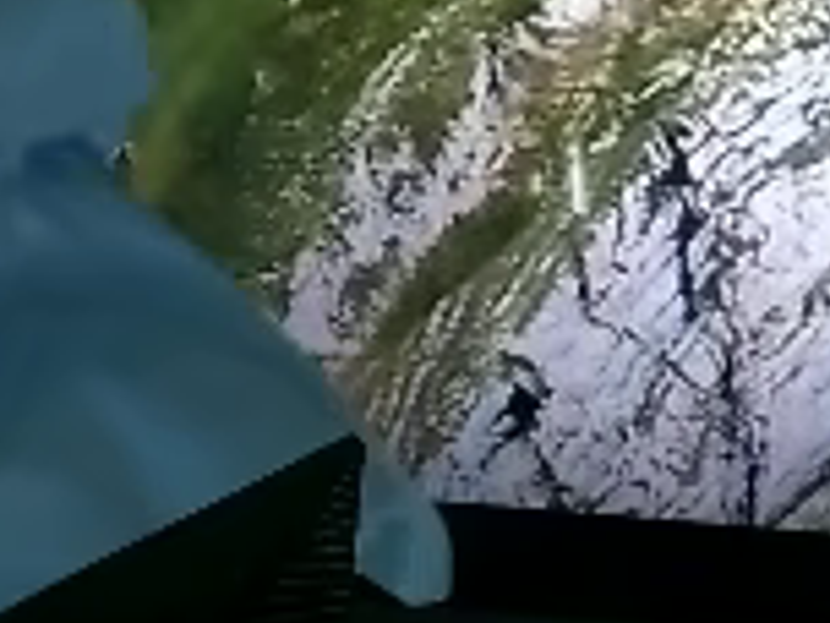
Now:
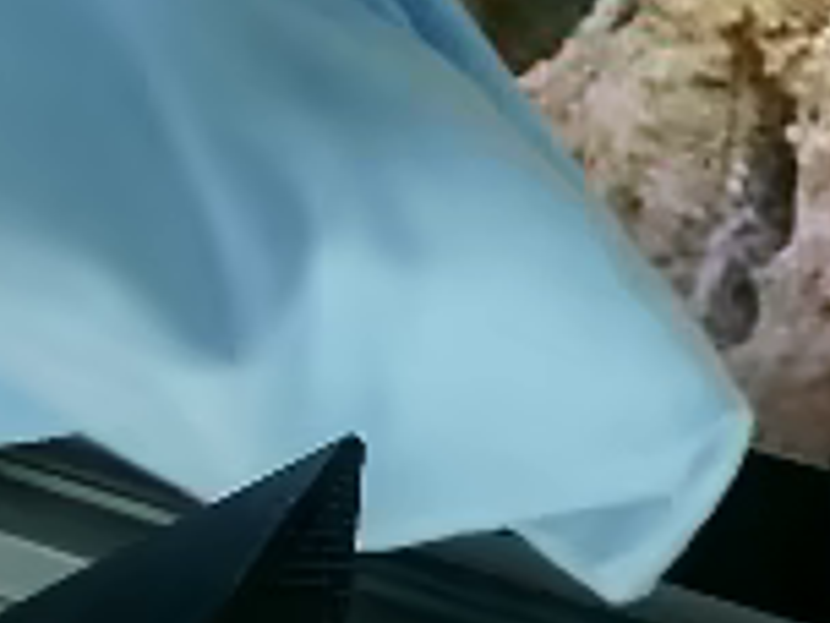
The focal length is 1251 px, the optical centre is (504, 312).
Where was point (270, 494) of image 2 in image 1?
on the gripper
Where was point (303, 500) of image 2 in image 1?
on the gripper
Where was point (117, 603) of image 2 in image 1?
on the gripper
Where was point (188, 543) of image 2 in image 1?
on the gripper
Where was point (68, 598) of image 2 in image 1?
on the gripper
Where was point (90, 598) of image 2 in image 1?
on the gripper
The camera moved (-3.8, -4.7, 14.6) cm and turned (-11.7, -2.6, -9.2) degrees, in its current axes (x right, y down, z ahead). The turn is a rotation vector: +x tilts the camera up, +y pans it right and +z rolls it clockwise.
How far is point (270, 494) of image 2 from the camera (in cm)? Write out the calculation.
Same point in image 1: it moves with the camera, so can't triangulate
Depth ≈ 15.2 cm
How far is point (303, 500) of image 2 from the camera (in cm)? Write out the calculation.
Same point in image 1: it moves with the camera, so can't triangulate
Depth ≈ 14.9 cm
